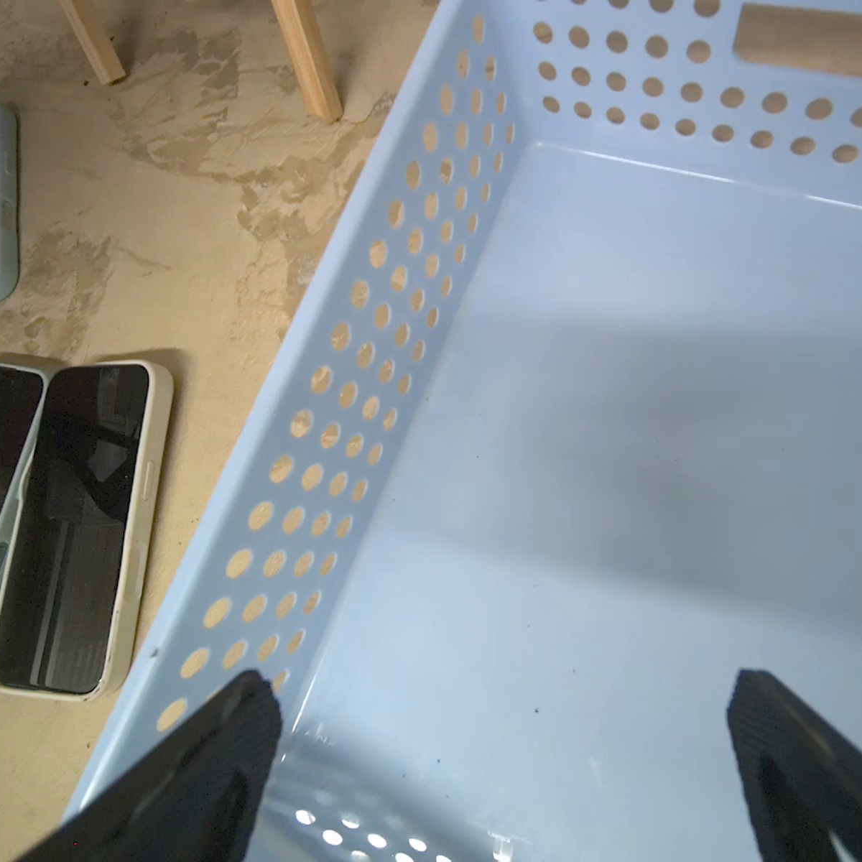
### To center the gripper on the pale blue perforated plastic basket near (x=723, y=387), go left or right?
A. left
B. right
B

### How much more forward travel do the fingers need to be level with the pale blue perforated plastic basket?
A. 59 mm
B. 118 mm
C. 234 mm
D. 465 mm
B

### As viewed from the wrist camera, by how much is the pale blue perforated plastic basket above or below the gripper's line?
15 mm up

